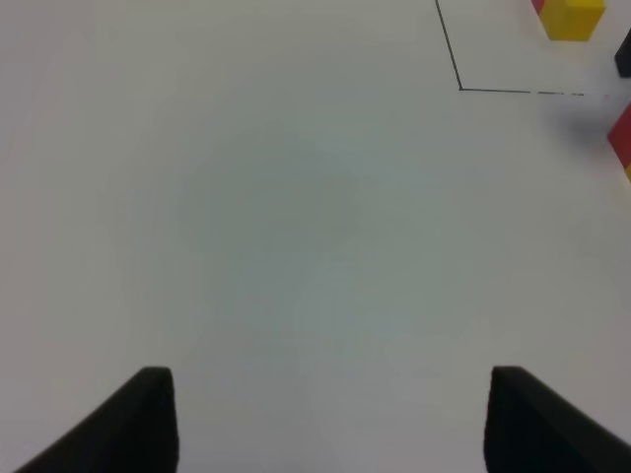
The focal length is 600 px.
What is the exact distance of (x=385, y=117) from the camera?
45.5 cm

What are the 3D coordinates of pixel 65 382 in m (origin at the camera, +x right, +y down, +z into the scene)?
(-0.127, 0.077, 0.309)

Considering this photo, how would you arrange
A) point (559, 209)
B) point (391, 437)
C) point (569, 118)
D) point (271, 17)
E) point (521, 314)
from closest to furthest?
point (391, 437), point (521, 314), point (559, 209), point (569, 118), point (271, 17)

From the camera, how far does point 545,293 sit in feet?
1.18

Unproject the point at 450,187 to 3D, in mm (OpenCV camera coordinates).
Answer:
(93, -31, 411)

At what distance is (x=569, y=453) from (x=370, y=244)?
0.28 meters

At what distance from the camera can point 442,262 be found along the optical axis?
0.37 metres

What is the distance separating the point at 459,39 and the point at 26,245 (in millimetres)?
383

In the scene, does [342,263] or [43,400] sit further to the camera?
[342,263]

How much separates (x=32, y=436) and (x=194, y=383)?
3.11 inches

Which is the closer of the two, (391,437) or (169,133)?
(391,437)

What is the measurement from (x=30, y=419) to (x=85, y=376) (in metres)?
0.03

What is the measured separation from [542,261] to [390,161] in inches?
4.81

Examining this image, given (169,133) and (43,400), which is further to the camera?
(169,133)

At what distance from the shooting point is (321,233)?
1.248ft

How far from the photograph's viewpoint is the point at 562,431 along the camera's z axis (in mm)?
96

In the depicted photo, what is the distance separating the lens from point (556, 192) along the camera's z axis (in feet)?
1.35

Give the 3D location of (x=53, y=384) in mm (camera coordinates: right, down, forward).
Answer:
(-133, 77, 308)

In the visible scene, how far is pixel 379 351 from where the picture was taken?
0.33 meters

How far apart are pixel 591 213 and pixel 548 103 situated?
114 mm

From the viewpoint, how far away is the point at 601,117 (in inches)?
18.35

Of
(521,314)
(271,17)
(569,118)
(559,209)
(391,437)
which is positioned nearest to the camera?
(391,437)

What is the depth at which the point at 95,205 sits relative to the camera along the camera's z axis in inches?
15.17
